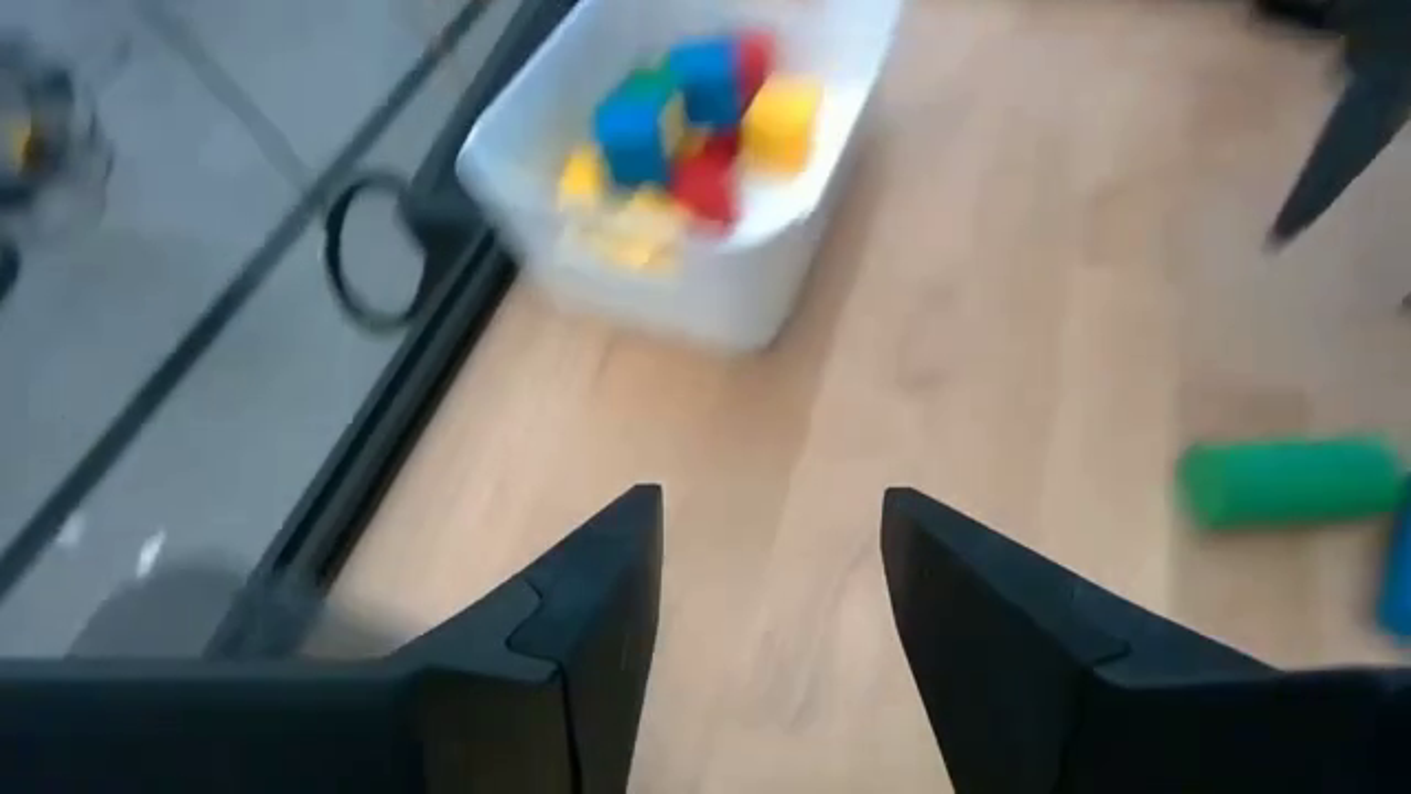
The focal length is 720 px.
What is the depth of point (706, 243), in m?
0.254
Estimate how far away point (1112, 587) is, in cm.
25.3
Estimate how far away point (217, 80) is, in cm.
194.8
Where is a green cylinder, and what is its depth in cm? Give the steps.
Location: (1282, 481)
Endpoints: (1287, 440), (1292, 522)
Size in pixels = √((1292 - 1287)² + (522 - 440)²) = 82 px
Real size ≈ 2.9 cm
Distance from the camera = focal length · real size / size in pixels = 720 · 2.9 / 82 = 25.5 cm
